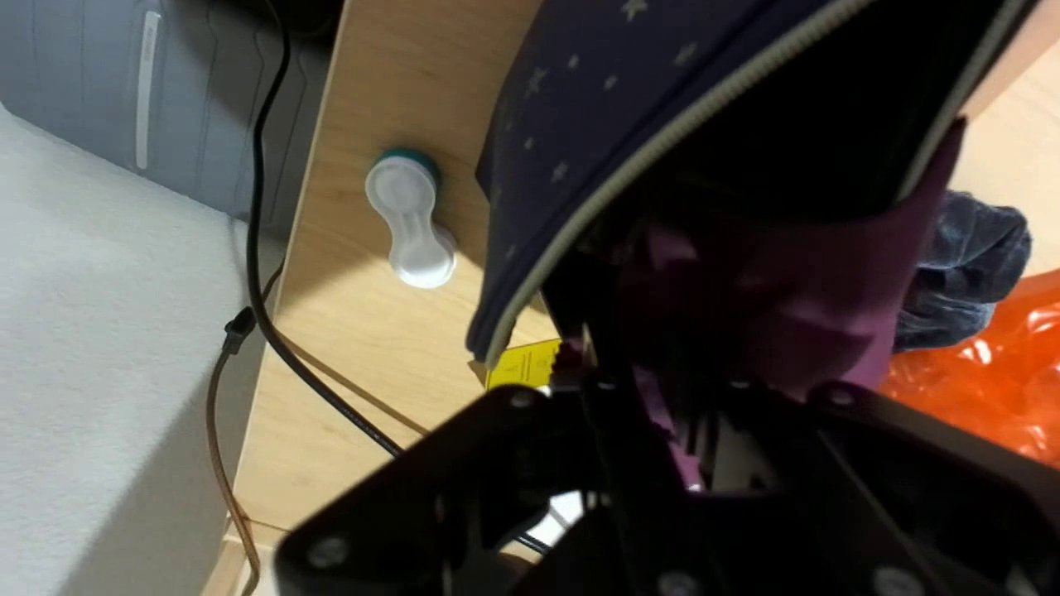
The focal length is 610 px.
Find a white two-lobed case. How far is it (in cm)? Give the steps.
Position in the image: (411, 224)
Edges: (393, 149), (427, 289)
Size in pixels = sqrt((427 - 393)**2 + (289 - 149)**2) = 144 px
Actual size ~ 6.6 cm
Depth = focal length * actual size / size in pixels = 610 * 6.6 / 144 = 28.0 cm
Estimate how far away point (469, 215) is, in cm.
27.4
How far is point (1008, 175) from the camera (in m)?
0.238
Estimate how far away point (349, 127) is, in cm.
25.1
